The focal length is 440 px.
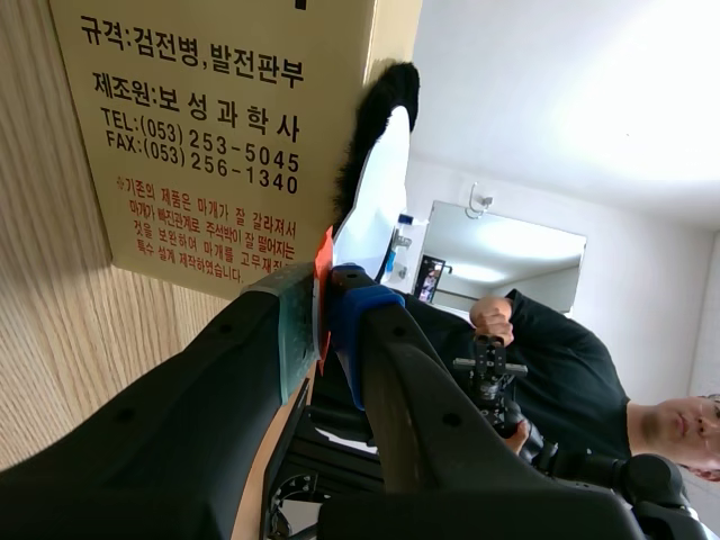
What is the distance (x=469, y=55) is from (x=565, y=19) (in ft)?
1.206

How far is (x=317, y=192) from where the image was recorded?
147 mm

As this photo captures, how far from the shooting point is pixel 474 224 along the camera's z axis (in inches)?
105.34

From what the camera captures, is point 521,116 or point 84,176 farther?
point 521,116

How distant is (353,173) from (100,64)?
9.1cm

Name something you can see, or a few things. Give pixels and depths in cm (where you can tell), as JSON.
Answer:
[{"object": "person", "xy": [563, 370]}, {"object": "box", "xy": [214, 135], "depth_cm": 14.6}]

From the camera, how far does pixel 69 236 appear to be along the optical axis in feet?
0.559

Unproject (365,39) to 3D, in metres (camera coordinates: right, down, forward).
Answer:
(0.000, -0.062, 0.119)

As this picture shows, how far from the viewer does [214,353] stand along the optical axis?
77mm

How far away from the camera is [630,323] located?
2400 millimetres

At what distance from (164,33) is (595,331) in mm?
2695

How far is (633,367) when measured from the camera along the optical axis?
94.03 inches

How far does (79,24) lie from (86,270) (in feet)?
0.315

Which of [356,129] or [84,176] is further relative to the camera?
[84,176]

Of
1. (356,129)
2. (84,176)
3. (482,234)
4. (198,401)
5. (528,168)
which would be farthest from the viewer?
(482,234)

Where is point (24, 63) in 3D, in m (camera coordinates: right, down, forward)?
(-0.106, -0.063, 0.135)

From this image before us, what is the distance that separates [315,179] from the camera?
0.144 metres

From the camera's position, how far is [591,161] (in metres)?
2.015
